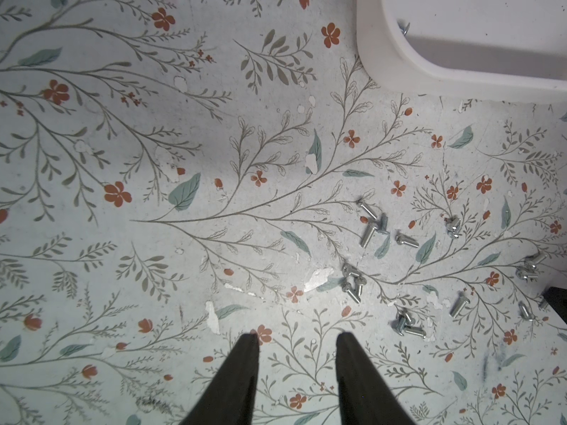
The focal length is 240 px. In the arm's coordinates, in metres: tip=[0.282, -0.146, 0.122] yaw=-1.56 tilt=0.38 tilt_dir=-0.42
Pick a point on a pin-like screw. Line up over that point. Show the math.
Pin-like screw: at (364, 205)
Where the gripper would land: (281, 254)
Gap right in the image: about 0.074 m
Gap up in the image: about 0.039 m
Image right, in the arm's axes = (cos(yaw), sin(yaw)) = (cos(-1.56), sin(-1.56)) = (0.011, -1.000)
Image up, in the arm's axes = (-sin(yaw), cos(yaw)) = (1.000, 0.011)
Move = gap right * image right + gap up * image up = 0.074 * (0.011, -1.000) + 0.039 * (1.000, 0.011) = (0.040, -0.074) m
Target = tip + move = (0.282, -0.146) + (0.040, -0.074) = (0.322, -0.220) m
Length of the move = sqrt(0.040^2 + (-0.074)^2) = 0.084 m
Lined up before moving (within 0.02 m)? 0.084 >= 0.02, so no
